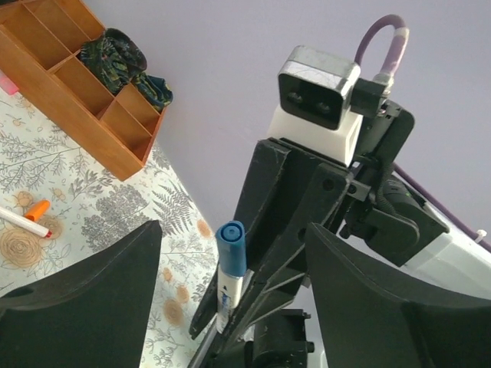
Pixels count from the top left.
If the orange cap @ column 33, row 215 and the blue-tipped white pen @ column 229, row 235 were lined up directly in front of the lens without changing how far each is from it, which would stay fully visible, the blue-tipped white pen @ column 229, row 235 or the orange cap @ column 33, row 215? the blue-tipped white pen
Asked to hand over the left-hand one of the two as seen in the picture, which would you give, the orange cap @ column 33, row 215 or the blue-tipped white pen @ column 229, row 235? the orange cap
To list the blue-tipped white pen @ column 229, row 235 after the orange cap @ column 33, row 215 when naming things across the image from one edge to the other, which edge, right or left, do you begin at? left
